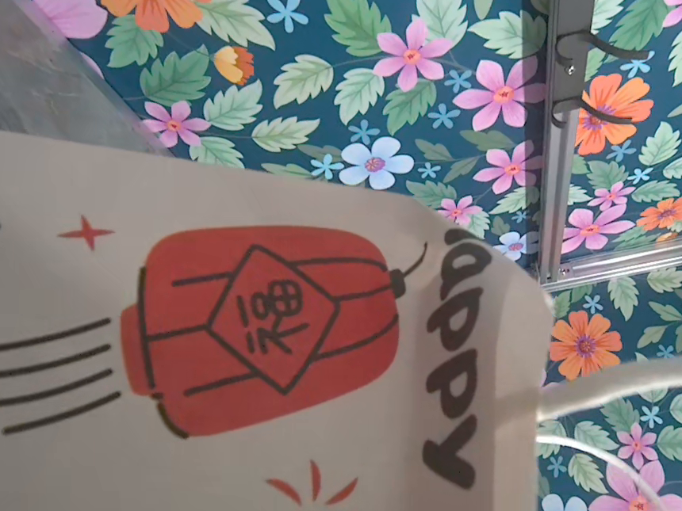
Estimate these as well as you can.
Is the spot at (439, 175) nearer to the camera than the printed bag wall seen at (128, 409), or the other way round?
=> Going with the printed bag wall seen at (128, 409).
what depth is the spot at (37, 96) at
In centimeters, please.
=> Roughly 42.1 cm.
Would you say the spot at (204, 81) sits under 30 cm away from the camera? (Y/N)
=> N
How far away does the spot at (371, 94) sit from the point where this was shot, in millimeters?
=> About 555 mm from the camera.
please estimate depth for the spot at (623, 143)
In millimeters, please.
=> The spot at (623, 143) sits about 608 mm away.
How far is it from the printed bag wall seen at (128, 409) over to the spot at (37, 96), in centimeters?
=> Around 37.2 cm, point to point.
